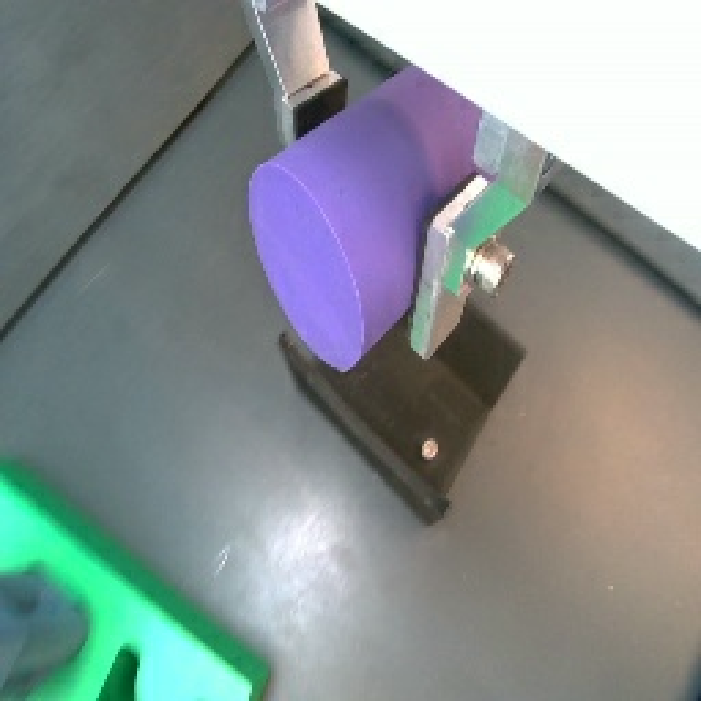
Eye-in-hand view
> Work out whether the spot at pixel (450, 316) or the spot at pixel (220, 406) is the more distant one.
the spot at pixel (220, 406)
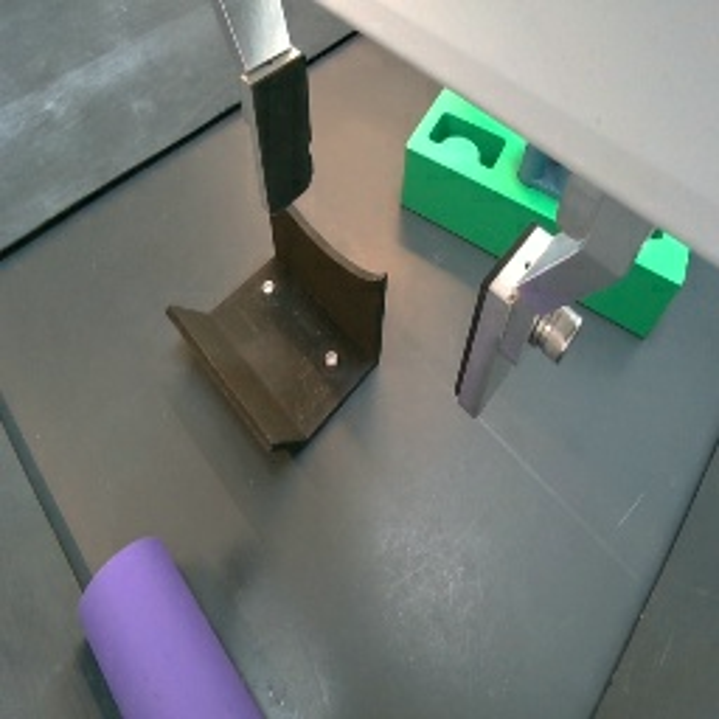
> Work out whether the green board at pixel (492, 183) or the spot at pixel (560, 619) is the more distant one.
the green board at pixel (492, 183)
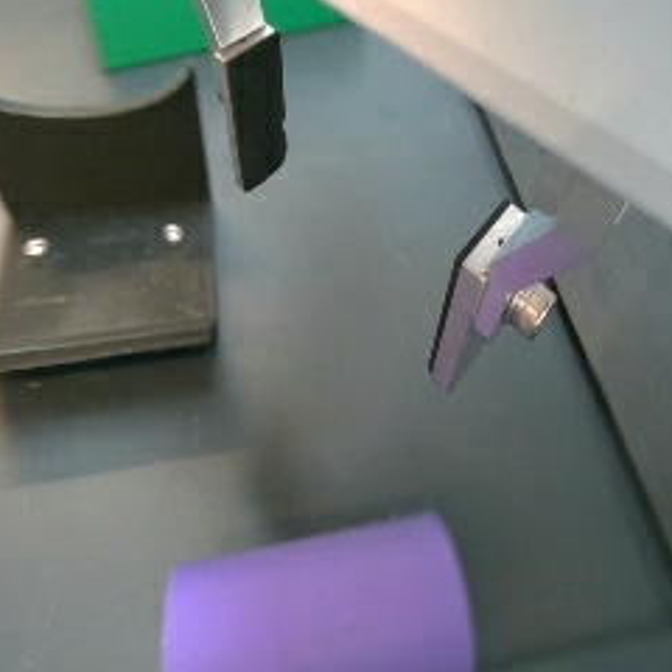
> Work out whether the spot at pixel (281, 645) or the spot at pixel (155, 547) is the more distant one.
the spot at pixel (155, 547)
